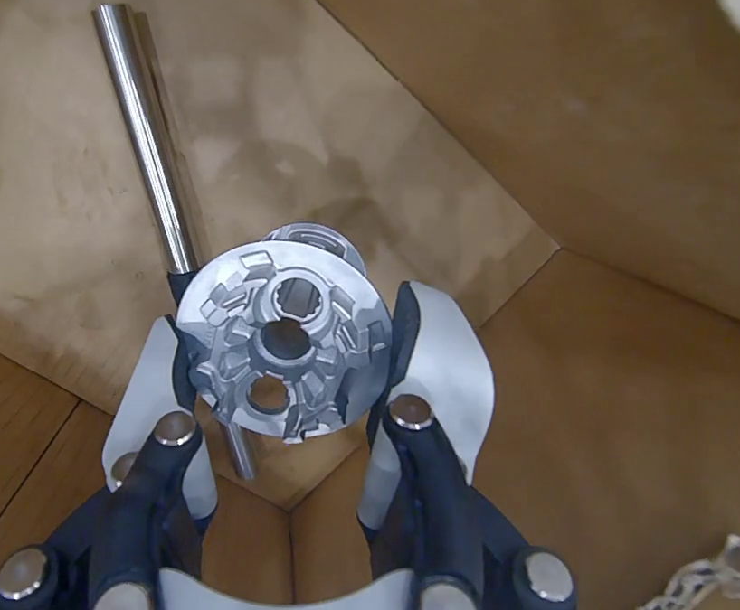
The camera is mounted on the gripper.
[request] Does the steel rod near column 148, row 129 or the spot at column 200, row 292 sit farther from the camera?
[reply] the steel rod near column 148, row 129
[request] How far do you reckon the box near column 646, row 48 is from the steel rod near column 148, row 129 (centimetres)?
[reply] 15.6 centimetres
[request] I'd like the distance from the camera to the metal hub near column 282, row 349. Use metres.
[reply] 0.102 metres
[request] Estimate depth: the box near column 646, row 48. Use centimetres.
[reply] 6.9 centimetres
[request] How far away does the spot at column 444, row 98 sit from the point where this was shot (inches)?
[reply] 6.1 inches
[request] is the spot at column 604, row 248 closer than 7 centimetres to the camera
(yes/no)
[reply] no
